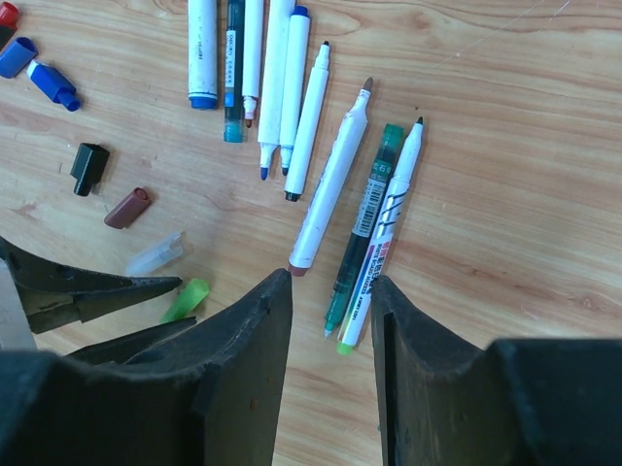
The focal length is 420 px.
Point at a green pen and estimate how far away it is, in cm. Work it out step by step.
Location: (392, 135)
Opposite edges: (328, 335), (396, 125)
Size in pixels = √((396 - 328)² + (335 - 125)²) = 221 px
Real size ≈ 11.9 cm
Distance from the camera = focal length × real size / size in pixels = 420 × 11.9 / 221 = 22.6 cm
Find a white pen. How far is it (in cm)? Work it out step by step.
Location: (400, 182)
Opposite edges: (343, 353), (422, 119)
Size in pixels = √((422 - 343)² + (353 - 119)²) = 247 px
Real size ≈ 13.1 cm
Distance from the camera = focal length × real size / size in pixels = 420 × 13.1 / 247 = 22.3 cm
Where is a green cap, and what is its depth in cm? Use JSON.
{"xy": [197, 288], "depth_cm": 25.1}
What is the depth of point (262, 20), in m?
0.223
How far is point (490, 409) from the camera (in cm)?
3.7
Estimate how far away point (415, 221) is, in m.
0.218
